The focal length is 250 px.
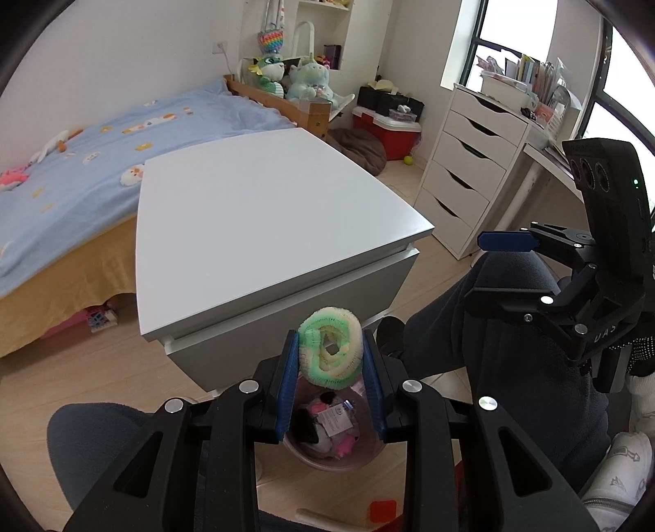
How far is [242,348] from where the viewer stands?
0.887 feet

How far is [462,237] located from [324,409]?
2.877 feet

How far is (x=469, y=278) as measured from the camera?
0.322 meters

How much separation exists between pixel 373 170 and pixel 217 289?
54.45 inches

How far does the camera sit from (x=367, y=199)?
32.3 centimetres

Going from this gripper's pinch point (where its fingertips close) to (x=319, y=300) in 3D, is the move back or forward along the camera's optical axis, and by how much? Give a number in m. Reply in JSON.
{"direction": "forward", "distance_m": 0.155}

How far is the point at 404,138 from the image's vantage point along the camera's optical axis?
4.828 ft

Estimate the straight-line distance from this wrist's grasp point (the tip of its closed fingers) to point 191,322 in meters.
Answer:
0.131

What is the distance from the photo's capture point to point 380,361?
9.3 centimetres

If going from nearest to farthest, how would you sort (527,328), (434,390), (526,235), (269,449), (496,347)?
(434,390)
(526,235)
(527,328)
(496,347)
(269,449)

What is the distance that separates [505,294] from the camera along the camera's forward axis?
4.35 inches

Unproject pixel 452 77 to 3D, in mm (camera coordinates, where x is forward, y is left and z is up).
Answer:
(1153, -835, 1369)

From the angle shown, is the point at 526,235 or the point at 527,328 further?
the point at 527,328

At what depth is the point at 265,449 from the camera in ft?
1.611

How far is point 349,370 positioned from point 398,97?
1758mm

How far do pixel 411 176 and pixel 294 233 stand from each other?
149.3cm

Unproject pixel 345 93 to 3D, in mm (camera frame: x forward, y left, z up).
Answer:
(1413, -102, 1279)

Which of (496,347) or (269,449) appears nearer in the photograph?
(496,347)

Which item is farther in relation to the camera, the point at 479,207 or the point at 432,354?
the point at 479,207

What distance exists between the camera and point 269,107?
68.5cm

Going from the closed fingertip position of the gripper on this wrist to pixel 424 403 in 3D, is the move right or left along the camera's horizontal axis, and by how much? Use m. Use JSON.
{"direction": "right", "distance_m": 0.030}

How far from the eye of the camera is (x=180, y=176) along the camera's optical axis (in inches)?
12.36

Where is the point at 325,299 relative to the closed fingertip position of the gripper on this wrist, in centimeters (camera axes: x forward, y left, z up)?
(16.0, 0.5, 0.9)

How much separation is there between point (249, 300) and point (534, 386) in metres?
0.294

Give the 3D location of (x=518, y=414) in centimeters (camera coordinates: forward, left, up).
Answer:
(17.9, -19.7, -14.3)

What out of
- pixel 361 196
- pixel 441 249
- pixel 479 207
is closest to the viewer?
pixel 361 196

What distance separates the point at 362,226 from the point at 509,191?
84.5 centimetres
